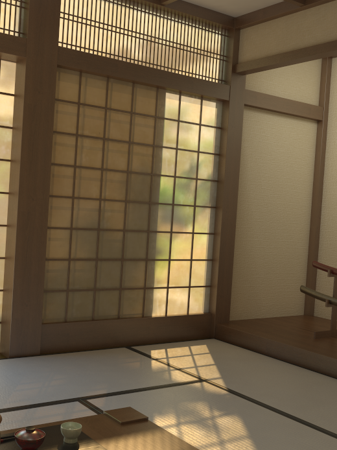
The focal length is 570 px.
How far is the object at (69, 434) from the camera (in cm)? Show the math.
Opposite edges: (71, 421), (71, 443)
Real span ~ 7.7 cm
Span in pixels = 443 - 421 = 22 px
Distance from the camera = focal length * real span / span in pixels = 570 * 7.7 / 22 = 199.5 cm
